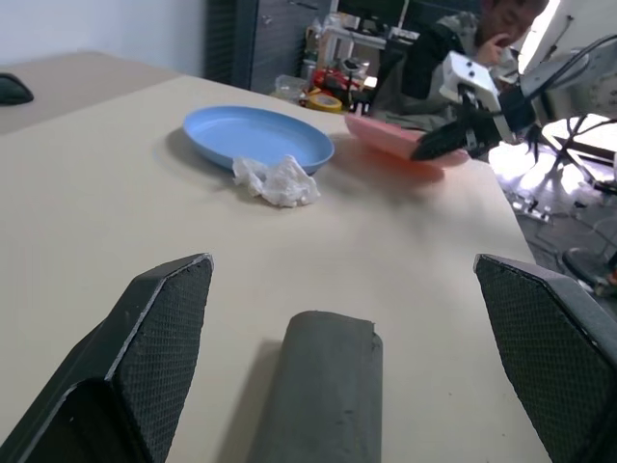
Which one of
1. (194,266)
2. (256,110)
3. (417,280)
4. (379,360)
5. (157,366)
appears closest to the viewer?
(157,366)

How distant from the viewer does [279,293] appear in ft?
0.93

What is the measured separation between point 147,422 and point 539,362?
2.90 inches

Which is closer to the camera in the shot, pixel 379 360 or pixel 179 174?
pixel 379 360

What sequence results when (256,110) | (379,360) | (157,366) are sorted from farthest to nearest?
(256,110)
(379,360)
(157,366)

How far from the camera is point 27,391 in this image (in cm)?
18.7

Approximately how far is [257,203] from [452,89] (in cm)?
23.8

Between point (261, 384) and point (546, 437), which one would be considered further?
point (261, 384)

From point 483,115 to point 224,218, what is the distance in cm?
29.8

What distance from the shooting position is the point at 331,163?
20.16 inches

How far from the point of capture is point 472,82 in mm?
396

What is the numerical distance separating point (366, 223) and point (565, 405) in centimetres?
33.5

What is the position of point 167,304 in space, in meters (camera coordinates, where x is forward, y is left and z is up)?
(0.075, 0.028, -0.014)

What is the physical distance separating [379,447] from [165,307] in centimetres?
13.9

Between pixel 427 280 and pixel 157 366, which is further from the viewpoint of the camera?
pixel 427 280

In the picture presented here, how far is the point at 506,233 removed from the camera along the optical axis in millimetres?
446

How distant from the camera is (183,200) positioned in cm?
36.8

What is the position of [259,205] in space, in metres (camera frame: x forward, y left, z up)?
(0.388, 0.051, 0.027)

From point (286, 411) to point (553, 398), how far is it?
5.39 inches

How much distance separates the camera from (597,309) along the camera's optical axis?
67 millimetres

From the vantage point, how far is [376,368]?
8.10 inches

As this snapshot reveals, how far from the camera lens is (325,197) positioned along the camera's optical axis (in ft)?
1.41

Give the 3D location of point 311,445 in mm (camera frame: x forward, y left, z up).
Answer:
(167, -1, -93)
